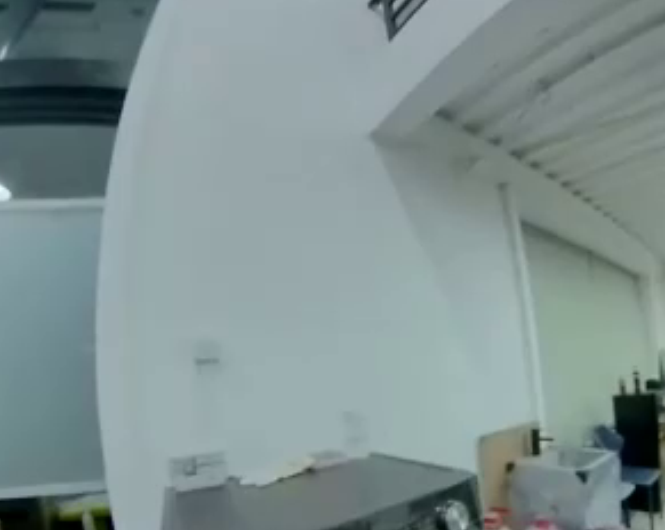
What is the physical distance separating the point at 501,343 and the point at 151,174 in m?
2.01

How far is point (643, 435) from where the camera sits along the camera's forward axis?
1.88 m

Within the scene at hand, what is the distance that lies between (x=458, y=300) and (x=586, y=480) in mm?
1185

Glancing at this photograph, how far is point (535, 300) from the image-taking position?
2.45 metres

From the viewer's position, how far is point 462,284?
75.70 inches

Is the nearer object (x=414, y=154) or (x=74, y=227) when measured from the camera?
(x=74, y=227)

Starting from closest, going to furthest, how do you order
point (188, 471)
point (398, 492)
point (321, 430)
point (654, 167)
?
1. point (398, 492)
2. point (188, 471)
3. point (321, 430)
4. point (654, 167)

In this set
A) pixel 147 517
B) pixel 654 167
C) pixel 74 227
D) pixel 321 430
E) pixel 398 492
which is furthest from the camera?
pixel 654 167

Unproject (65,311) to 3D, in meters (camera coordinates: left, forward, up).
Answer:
(1.129, 1.316, -0.128)

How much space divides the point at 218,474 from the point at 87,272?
1144 mm

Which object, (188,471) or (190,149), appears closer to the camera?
(188,471)

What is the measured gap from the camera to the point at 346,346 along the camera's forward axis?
4.797 feet

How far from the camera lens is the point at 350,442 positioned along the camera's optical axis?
91.1 centimetres

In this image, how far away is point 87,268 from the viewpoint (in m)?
1.42

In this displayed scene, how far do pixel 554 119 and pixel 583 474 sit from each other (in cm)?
218.2

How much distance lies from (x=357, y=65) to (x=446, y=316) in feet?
5.29

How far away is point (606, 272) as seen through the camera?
3.39 metres

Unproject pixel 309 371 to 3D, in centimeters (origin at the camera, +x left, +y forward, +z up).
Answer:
(9.9, 135.5, -42.1)

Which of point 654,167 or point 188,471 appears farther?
point 654,167

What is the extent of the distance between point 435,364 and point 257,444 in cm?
96.0

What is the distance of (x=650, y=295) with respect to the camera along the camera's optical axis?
3.80m

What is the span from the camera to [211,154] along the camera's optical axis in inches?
59.27

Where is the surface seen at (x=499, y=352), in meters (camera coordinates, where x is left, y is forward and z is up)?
(-1.009, 1.895, -0.496)
